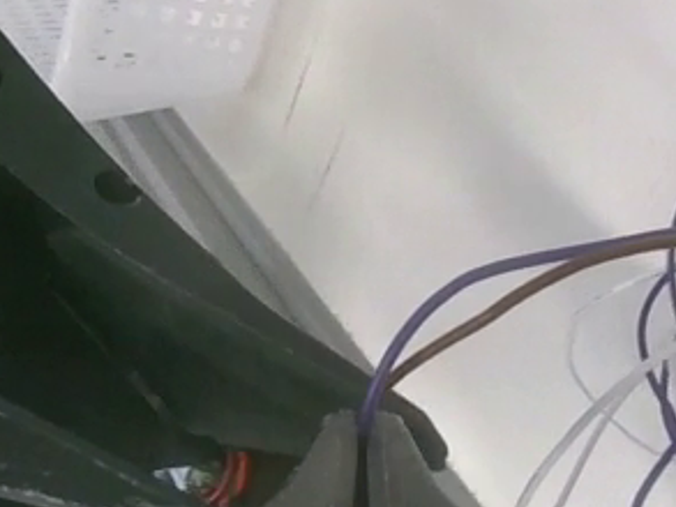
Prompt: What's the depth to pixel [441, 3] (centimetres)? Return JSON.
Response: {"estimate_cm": 33.6}

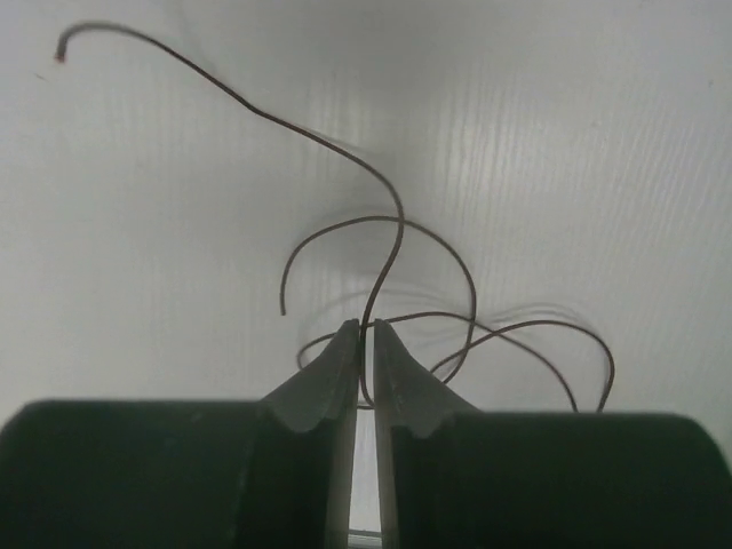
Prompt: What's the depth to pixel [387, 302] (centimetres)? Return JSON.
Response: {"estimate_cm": 21.8}

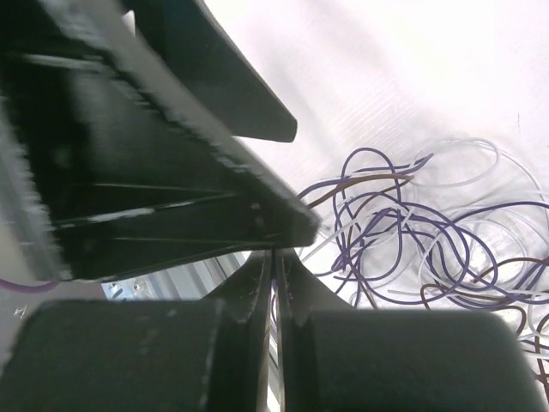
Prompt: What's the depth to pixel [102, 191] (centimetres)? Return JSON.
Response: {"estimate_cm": 9.7}

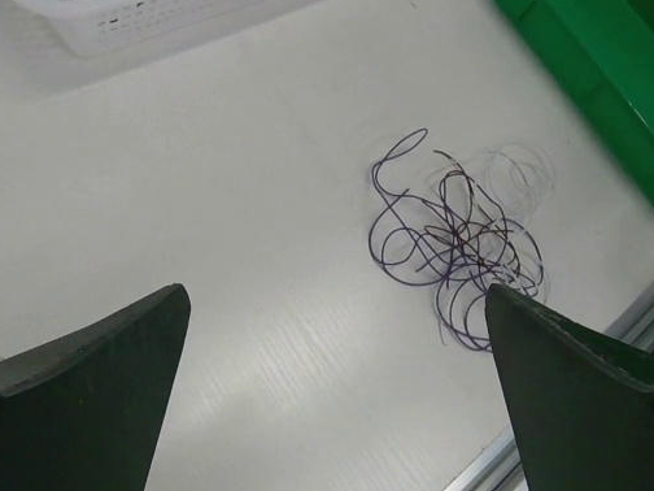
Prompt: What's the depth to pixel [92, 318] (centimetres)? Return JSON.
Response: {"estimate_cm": 38.2}

